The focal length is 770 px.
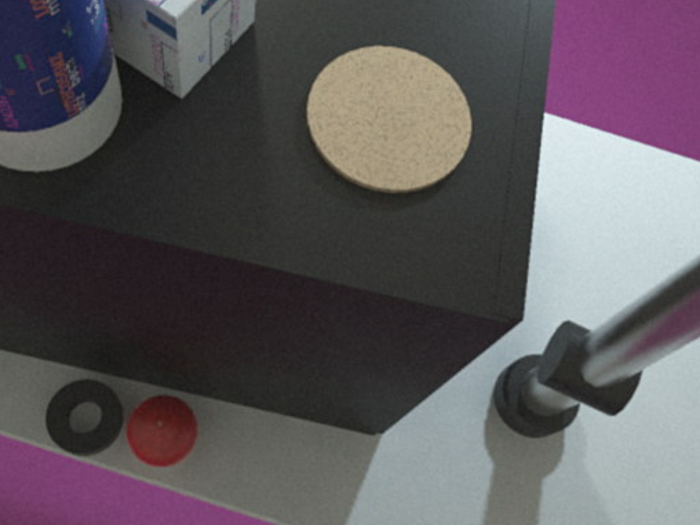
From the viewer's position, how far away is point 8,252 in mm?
463

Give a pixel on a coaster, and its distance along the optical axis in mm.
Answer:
(389, 119), 446 mm

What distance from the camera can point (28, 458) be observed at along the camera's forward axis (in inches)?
61.48

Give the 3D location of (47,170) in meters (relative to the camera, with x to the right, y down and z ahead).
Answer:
(-0.162, -0.049, 0.405)

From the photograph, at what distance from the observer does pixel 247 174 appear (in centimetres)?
42.3

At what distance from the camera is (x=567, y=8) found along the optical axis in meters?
2.23

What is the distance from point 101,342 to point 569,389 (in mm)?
391

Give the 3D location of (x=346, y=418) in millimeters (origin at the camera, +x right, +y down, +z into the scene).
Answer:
(-4, 143, 712)

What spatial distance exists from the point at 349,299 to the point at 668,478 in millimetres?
525

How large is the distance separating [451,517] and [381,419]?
0.450 feet

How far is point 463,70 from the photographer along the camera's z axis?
47.2 centimetres

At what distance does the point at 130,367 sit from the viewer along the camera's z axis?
692 mm

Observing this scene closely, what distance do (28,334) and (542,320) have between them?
1.690 feet

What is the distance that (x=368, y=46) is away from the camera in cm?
46.8

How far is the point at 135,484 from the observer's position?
1.58 metres
